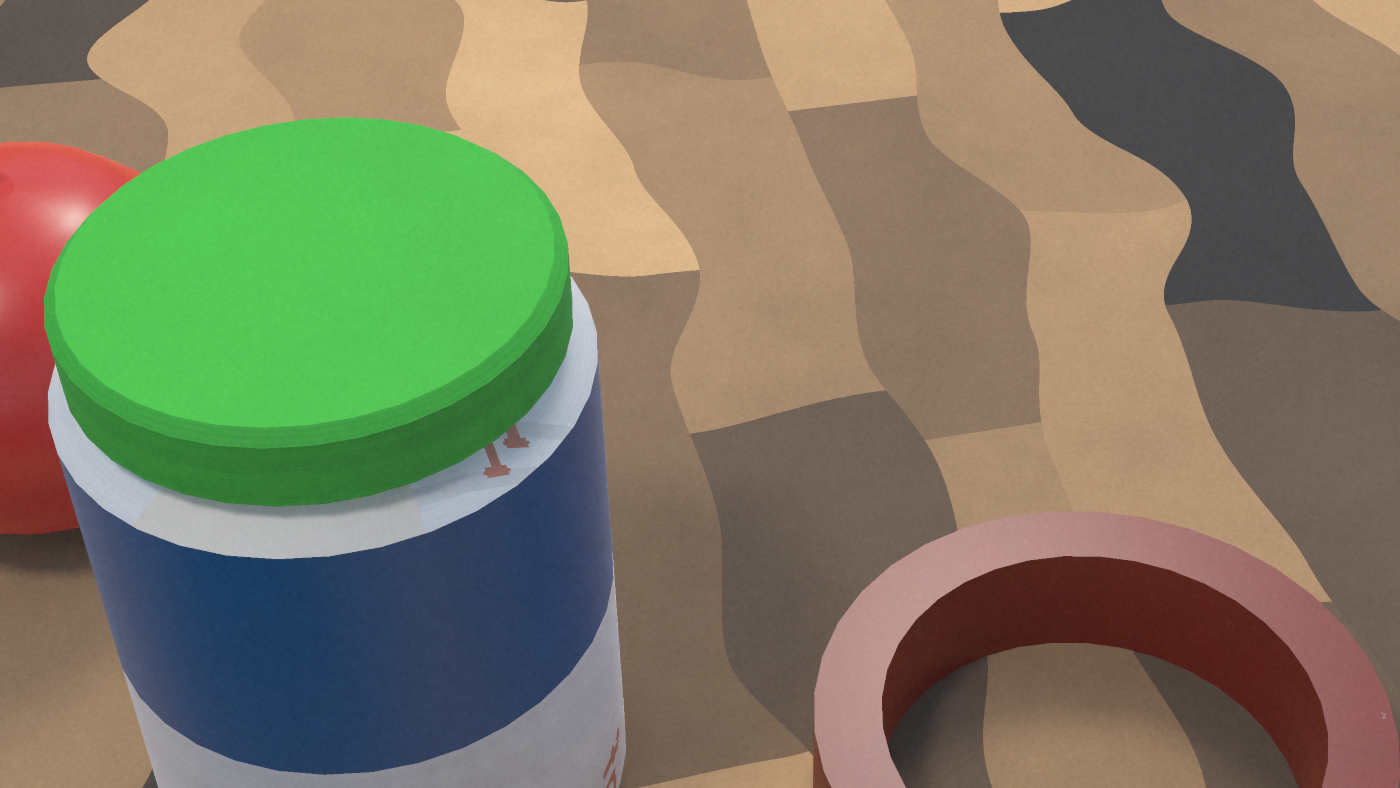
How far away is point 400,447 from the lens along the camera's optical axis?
0.991 ft

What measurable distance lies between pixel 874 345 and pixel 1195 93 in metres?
0.130

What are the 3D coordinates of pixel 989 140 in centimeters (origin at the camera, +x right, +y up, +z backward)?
(7.2, 6.3, -54.7)

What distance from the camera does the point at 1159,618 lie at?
41.3 centimetres

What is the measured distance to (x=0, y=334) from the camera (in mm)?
402

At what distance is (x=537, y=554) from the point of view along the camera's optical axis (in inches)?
12.94

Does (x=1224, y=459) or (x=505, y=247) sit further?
(x=1224, y=459)

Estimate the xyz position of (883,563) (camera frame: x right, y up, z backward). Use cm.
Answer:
(3.7, -3.4, -44.0)

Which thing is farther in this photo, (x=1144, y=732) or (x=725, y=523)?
(x=725, y=523)

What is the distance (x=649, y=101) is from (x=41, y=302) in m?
0.201

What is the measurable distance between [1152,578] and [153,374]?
19.3 cm

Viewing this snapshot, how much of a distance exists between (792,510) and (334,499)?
163 mm

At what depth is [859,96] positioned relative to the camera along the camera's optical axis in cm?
56.3

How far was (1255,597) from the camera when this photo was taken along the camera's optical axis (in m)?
0.398

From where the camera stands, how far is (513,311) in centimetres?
31.4

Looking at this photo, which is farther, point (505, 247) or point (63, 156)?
point (63, 156)

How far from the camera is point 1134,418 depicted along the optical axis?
470 mm

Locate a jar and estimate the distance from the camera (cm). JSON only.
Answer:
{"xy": [343, 464], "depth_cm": 30.0}
